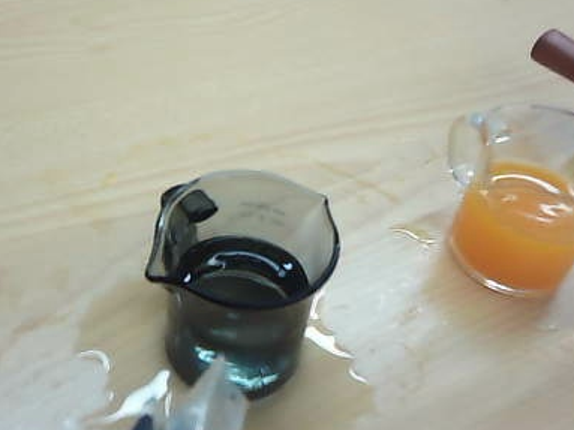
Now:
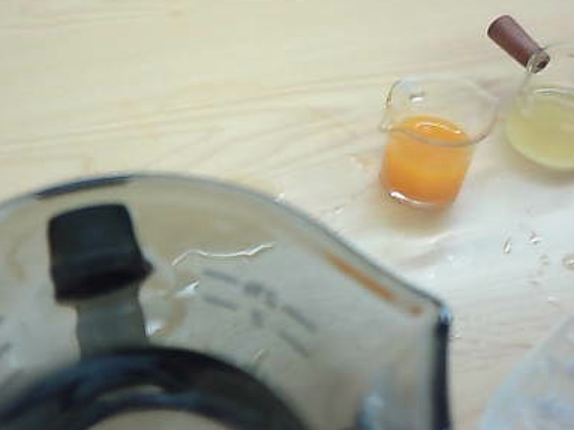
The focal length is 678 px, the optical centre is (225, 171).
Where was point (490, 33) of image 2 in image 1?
[535, 54]
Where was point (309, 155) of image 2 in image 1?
[341, 233]
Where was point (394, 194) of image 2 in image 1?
[486, 282]
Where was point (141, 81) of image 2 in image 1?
[66, 143]
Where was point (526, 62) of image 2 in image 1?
out of view
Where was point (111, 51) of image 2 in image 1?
[12, 103]
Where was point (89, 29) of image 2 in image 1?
out of view
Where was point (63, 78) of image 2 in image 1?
out of view
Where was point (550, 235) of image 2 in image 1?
out of view
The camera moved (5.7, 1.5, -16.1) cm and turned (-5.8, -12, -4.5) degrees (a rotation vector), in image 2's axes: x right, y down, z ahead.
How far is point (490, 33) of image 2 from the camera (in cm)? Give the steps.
Match in image 1: (535, 54)
Lens distortion: small
Corrected for the turn = (535, 54) rotated by (5.8, 12, 4.5) degrees = (751, -4)
Shift in x = 751 - 490 = 261 px
Pixels from centre = 751 - 225 = 526 px
Depth = (focal length × move right - pixels from centre × move ahead) / shift = (678 × 5.7 - 526 × (-16.1)) / 261 = (3864.6 - (-8468.6)) / 261 = 12333.2 / 261 = 47.3 cm
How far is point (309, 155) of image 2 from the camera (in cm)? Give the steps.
Match in image 1: (341, 233)
Lens distortion: small
Corrected for the turn = (341, 233) rotated by (5.8, 12, 4.5) degrees = (491, 181)
Shift in x = 491 - 309 = 182 px
Pixels from centre = 491 - 225 = 266 px
Depth = (focal length × move right - pixels from centre × move ahead) / shift = (678 × 5.7 - 266 × (-16.1)) / 182 = (3864.6 - (-4282.6)) / 182 = 8147.2 / 182 = 44.8 cm
